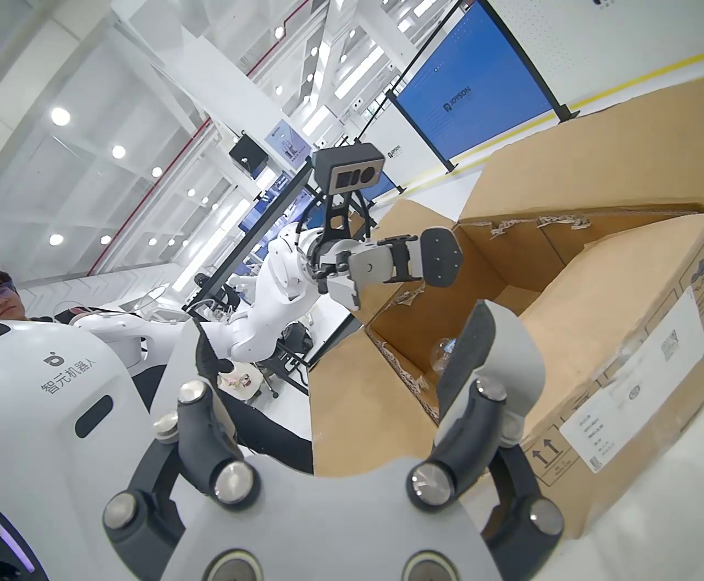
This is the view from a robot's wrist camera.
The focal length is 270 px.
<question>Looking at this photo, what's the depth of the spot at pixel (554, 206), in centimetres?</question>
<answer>26.7 centimetres</answer>
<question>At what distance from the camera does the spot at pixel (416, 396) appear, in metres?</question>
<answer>0.258 metres</answer>
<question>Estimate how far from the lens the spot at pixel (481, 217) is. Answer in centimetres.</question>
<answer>37.9 centimetres</answer>
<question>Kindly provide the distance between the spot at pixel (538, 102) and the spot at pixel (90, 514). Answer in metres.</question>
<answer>2.862 metres</answer>
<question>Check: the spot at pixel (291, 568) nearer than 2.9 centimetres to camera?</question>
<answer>no</answer>
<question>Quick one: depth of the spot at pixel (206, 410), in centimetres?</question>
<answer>7.5 centimetres</answer>
